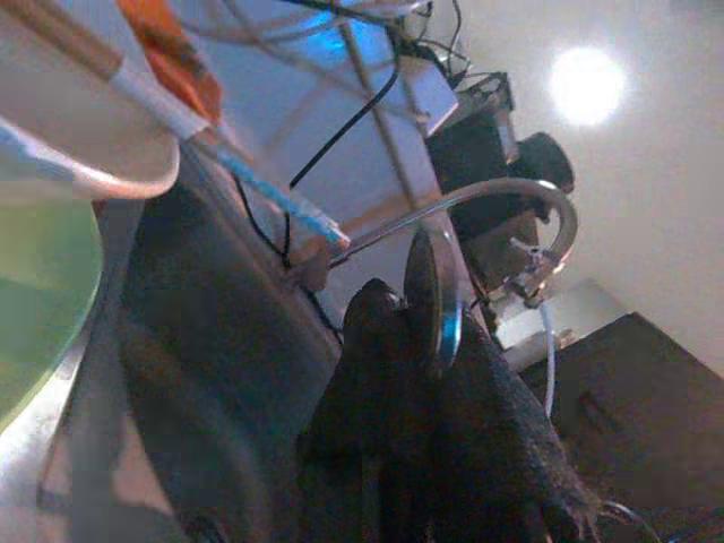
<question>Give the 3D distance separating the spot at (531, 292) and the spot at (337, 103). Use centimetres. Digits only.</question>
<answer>29.0</answer>
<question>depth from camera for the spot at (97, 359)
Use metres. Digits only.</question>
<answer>0.170</answer>
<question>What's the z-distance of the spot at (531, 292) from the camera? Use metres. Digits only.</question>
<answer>0.450</answer>
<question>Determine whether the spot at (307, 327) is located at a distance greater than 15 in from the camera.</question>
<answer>yes</answer>
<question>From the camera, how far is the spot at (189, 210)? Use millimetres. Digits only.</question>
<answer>422</answer>
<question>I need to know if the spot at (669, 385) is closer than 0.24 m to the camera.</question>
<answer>no</answer>
